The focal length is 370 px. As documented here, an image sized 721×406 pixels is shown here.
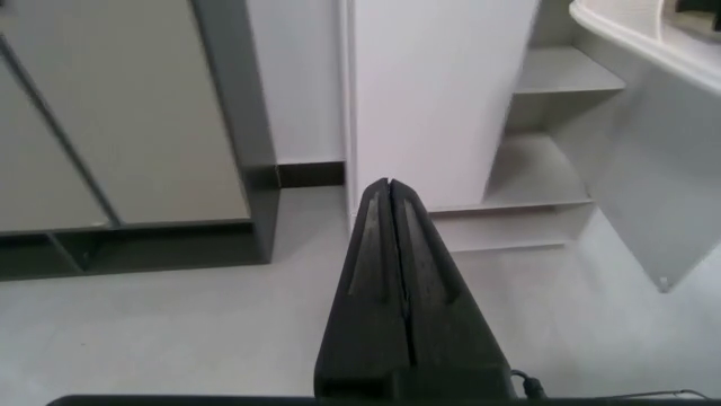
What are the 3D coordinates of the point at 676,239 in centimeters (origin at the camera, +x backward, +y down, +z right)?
(-59.0, 4.9, 51.0)

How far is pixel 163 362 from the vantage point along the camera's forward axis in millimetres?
685

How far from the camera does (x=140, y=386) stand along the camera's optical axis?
650 millimetres

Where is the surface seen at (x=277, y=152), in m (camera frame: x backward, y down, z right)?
(-0.955, -0.146, -0.215)

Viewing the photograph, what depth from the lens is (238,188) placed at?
0.679 meters

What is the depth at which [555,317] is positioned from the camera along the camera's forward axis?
2.457 ft

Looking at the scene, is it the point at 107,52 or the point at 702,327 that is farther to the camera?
the point at 702,327

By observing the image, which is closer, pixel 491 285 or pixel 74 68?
pixel 74 68

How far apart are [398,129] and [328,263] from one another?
0.365 m

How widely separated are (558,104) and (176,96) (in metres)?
0.827

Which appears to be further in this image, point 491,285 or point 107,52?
point 491,285

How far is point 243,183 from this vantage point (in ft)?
2.209

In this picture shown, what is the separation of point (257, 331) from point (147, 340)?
0.703 ft

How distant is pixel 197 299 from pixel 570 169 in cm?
87.0

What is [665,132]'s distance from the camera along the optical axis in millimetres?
596

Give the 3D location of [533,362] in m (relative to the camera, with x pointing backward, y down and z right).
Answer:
(-0.683, 0.286, 0.322)

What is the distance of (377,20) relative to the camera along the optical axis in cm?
50.9

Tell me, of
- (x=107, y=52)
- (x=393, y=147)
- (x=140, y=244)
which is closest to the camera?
(x=107, y=52)

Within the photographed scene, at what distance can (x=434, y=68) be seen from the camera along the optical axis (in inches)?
22.00

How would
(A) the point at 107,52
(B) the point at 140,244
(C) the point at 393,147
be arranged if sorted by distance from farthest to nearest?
1. (B) the point at 140,244
2. (C) the point at 393,147
3. (A) the point at 107,52

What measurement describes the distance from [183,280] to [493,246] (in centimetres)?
70.2

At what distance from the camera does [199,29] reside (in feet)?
1.636

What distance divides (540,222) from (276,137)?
0.677 m
